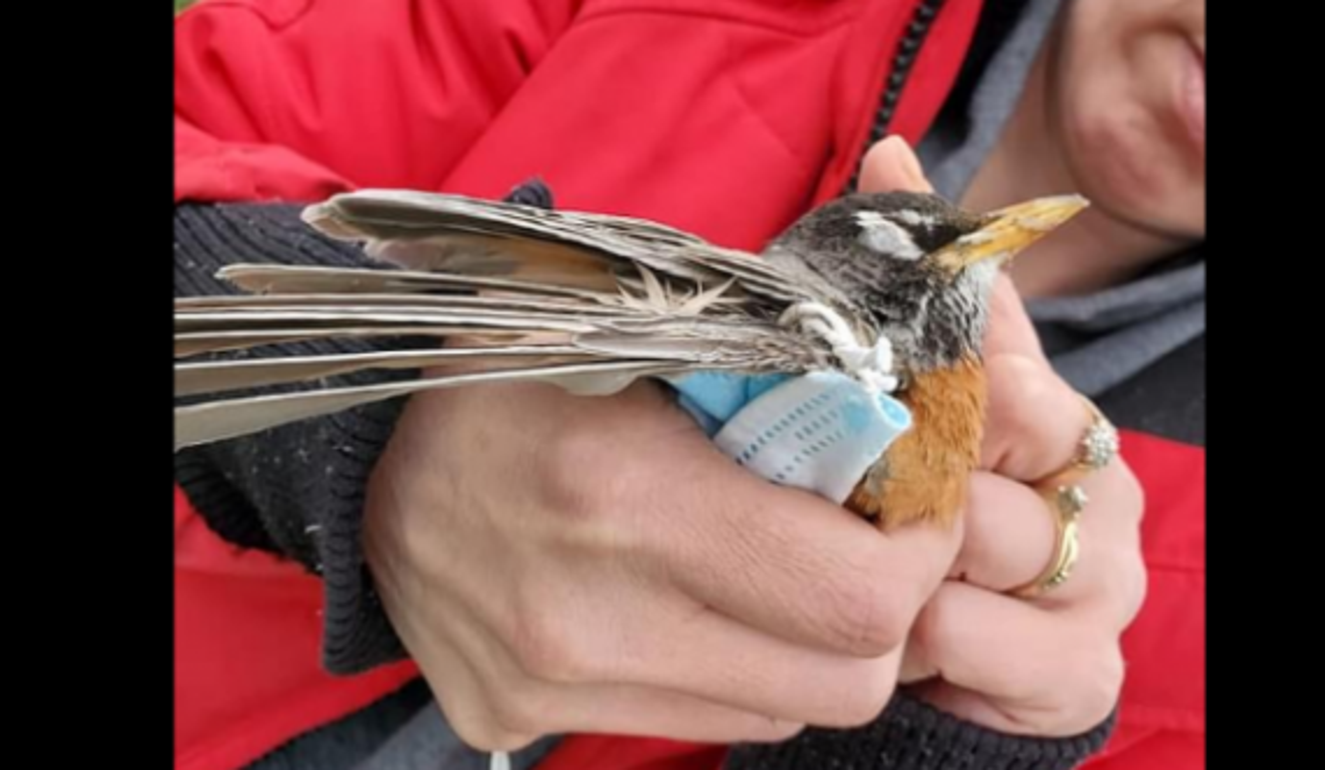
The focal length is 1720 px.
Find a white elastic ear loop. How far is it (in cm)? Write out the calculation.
Pixel: (847, 345)
Edges: (793, 305), (896, 385)
Size in the image = √((896 - 793)² + (385 - 305)²) = 130 px
Physical size ≈ 2.0 cm
Depth = focal length × physical size / size in the image = 1720 × 2.0 / 130 = 26.5 cm
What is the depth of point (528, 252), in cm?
24.6
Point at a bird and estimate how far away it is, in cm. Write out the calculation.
Pixel: (628, 315)
Edges: (175, 315), (984, 315)
Size in the image = 984 - 175 = 809 px
Physical size ≈ 11.8 cm
Depth = focal length × physical size / size in the image = 1720 × 11.8 / 809 = 25.1 cm
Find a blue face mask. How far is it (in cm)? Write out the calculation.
Pixel: (796, 426)
Edges: (679, 403), (891, 443)
Size in the image = √((891 - 679)² + (443 - 403)²) = 216 px
Physical size ≈ 3.3 cm
Depth = focal length × physical size / size in the image = 1720 × 3.3 / 216 = 26.3 cm
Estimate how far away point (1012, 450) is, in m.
0.33
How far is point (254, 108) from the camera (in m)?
0.39
